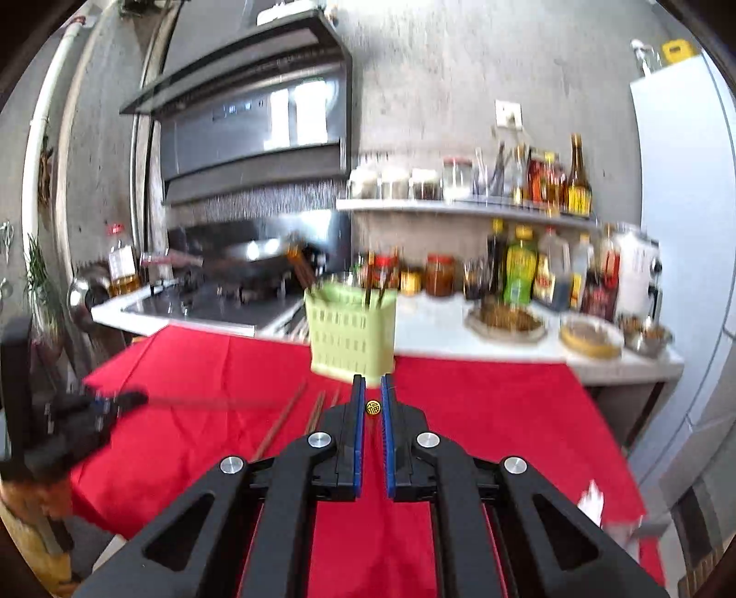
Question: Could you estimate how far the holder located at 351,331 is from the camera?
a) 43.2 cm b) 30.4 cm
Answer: a)

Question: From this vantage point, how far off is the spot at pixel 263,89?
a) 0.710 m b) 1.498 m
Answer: a)

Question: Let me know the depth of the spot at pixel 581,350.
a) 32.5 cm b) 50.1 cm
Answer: b)

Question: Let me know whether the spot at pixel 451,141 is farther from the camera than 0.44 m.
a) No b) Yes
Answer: b)

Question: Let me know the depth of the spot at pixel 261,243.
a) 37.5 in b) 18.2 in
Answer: a)

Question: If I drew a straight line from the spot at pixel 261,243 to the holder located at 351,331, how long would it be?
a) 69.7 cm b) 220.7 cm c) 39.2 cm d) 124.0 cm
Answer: a)

